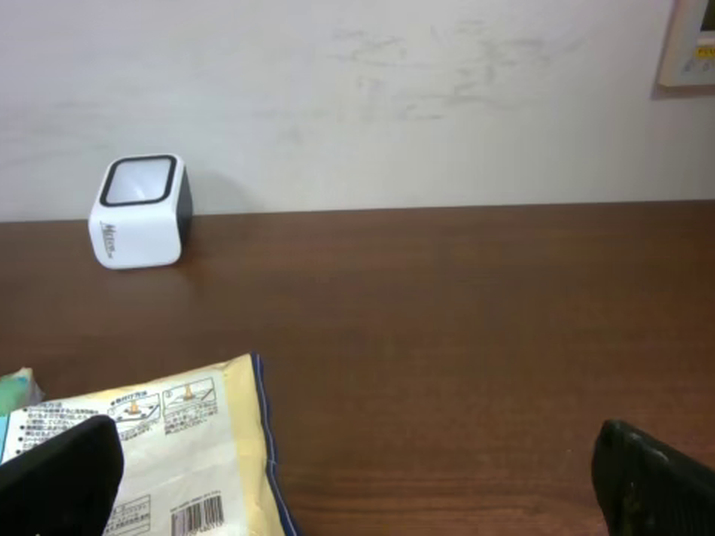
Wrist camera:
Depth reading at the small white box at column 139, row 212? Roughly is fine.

Roughly 0.50m from the viewpoint.

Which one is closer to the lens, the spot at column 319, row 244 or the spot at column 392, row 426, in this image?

The nearer one is the spot at column 392, row 426.

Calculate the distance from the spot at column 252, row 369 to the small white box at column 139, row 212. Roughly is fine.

My estimate is 0.28m.

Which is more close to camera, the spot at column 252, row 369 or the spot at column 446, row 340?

The spot at column 252, row 369, I think.

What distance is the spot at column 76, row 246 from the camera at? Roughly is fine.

Around 0.57m.

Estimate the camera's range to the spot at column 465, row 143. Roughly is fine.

0.59m.

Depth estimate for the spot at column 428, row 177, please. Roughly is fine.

It's 0.62m away.

